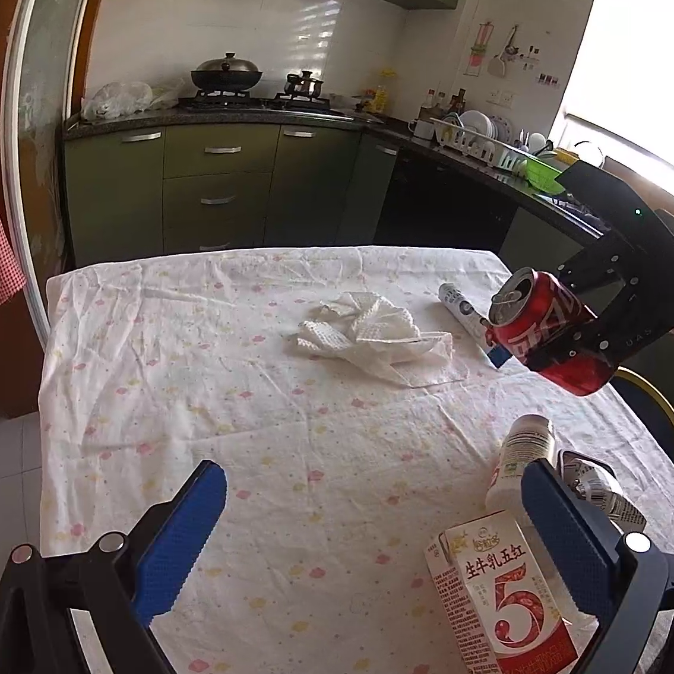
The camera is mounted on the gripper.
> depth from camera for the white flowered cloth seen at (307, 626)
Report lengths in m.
Around 0.160 m.
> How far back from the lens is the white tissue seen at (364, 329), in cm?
Around 33.9 cm.
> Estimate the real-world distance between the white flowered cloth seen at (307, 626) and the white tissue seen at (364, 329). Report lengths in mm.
Around 253 mm.
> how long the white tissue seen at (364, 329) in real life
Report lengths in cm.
Around 13.9 cm.
